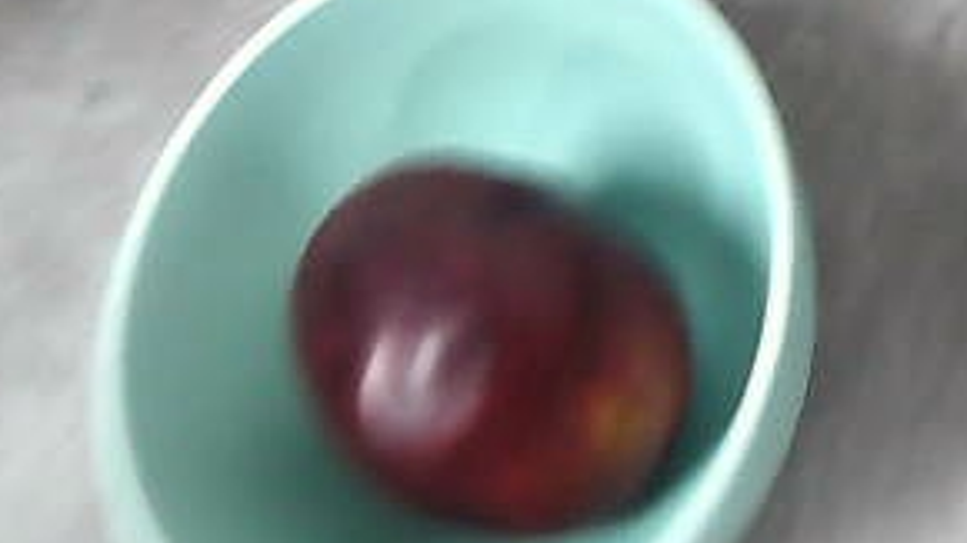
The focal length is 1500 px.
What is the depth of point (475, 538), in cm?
26.2
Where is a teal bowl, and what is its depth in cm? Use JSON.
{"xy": [525, 48], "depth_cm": 26.3}
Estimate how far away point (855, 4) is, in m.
0.27
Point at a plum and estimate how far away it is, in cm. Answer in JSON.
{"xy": [495, 348], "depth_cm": 21.5}
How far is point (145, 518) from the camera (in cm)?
24.1
